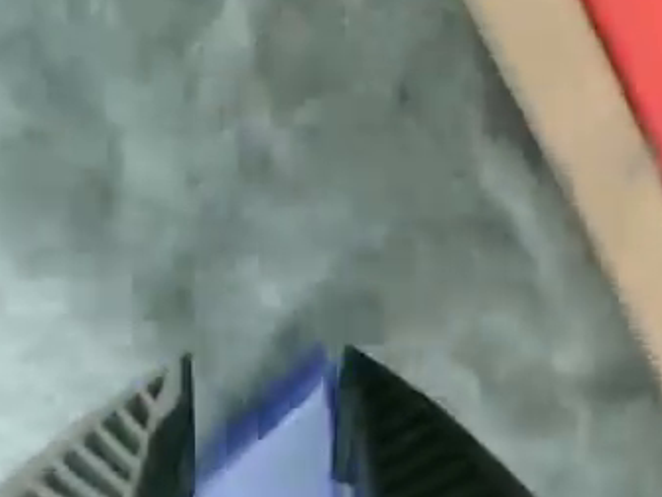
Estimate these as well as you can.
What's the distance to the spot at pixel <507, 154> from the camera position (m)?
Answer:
roughly 0.113 meters
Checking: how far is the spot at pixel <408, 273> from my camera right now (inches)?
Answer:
roughly 4.7 inches
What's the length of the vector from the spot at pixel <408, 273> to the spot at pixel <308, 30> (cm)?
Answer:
roughly 3.5 centimeters
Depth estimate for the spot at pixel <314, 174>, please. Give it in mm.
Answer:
roughly 114 millimeters
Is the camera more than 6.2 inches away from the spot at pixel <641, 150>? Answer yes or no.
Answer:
no
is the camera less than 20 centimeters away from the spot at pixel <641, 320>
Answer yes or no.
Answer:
yes
